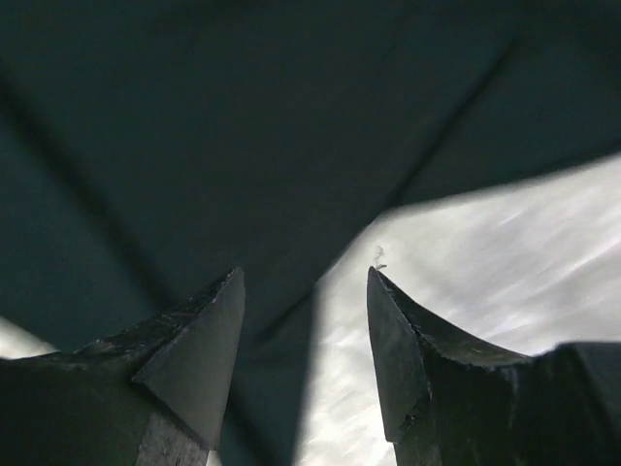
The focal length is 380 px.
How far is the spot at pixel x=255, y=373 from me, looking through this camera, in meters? It's roughly 0.268 meters from the lens.
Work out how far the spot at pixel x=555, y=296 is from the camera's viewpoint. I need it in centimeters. The depth is 22.6 centimeters.
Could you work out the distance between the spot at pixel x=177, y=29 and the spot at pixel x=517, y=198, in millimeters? It comes to 214 millimeters.
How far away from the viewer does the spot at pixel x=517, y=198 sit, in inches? The depth is 8.4 inches.
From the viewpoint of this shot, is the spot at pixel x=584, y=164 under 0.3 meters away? Yes.
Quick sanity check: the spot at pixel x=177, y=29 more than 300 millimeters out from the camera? No.
